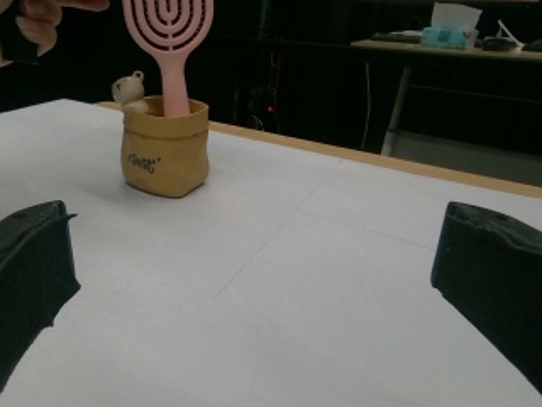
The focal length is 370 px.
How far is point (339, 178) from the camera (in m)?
0.386
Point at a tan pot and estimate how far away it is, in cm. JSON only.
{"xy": [163, 155], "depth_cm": 31.8}
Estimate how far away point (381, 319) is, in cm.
21.3
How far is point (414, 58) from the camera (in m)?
0.997
